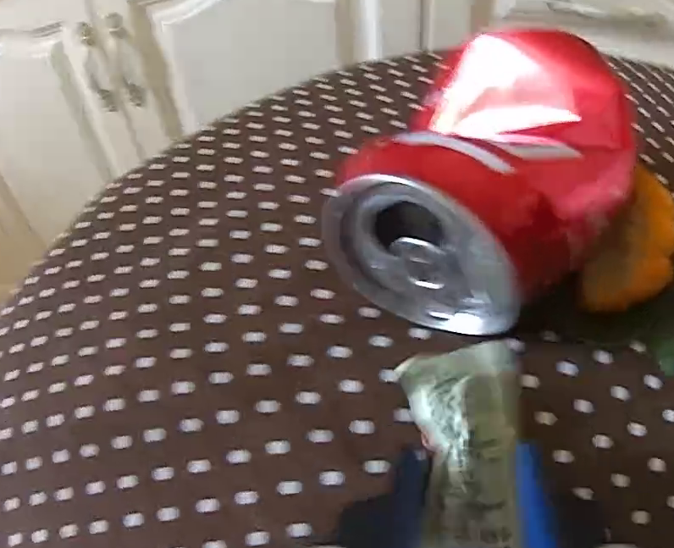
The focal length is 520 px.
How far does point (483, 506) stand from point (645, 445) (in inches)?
1.98

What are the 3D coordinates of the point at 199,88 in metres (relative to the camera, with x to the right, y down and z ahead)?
(-0.183, -0.232, 0.621)

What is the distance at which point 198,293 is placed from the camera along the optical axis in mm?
170

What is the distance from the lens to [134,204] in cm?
20.9

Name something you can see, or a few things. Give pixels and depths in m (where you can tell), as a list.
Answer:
- round brown polka-dot table [124,406]: 0.147 m
- crushed red soda can [496,194]: 0.105 m
- small clear plastic wrapper [471,499]

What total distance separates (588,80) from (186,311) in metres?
0.14

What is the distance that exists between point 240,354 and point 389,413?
0.05 meters

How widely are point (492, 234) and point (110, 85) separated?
2.197ft

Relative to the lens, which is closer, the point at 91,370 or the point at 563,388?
the point at 563,388

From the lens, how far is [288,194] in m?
0.19

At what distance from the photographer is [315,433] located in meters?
0.13

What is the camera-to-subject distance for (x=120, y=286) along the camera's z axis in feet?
0.59

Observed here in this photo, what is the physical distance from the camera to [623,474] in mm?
110

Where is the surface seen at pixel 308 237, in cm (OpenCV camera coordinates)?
(-1.0, -1.2, 17.9)

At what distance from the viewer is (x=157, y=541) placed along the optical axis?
0.390 feet

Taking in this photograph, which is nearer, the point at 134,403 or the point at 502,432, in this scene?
the point at 502,432

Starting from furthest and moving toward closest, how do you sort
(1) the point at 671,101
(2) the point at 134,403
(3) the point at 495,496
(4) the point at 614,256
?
1. (1) the point at 671,101
2. (2) the point at 134,403
3. (4) the point at 614,256
4. (3) the point at 495,496

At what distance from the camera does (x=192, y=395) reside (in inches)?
5.71
